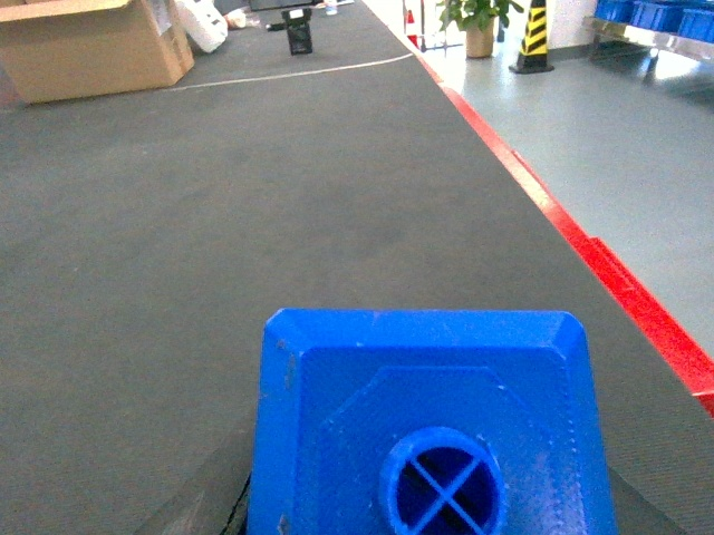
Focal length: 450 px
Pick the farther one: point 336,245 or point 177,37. Point 177,37.
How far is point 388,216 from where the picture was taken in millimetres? Roughly 620 mm.
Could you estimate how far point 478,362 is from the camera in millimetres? Roughly 62 mm.
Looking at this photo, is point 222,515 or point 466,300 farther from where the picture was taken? Point 466,300.
